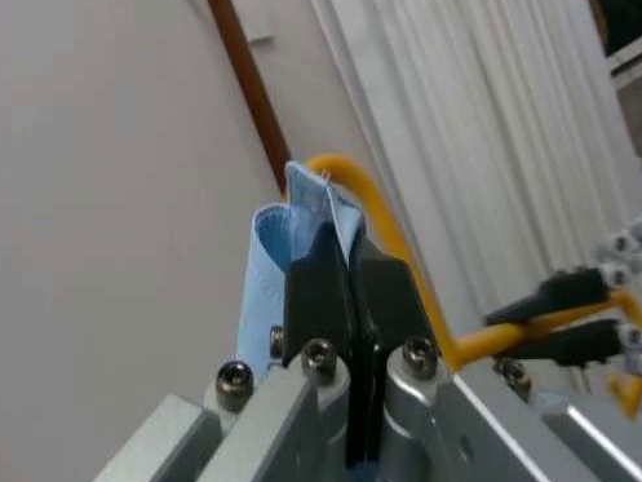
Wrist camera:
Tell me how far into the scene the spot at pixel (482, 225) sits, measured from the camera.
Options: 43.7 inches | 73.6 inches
43.7 inches
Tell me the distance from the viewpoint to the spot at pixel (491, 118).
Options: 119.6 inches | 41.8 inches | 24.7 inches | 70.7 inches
41.8 inches
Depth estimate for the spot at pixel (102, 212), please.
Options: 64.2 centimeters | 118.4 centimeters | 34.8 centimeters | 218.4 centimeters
64.2 centimeters
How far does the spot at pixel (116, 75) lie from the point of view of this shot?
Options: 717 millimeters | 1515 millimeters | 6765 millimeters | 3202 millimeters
717 millimeters
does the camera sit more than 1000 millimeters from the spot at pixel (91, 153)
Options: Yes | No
No
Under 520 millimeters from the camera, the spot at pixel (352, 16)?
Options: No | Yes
No
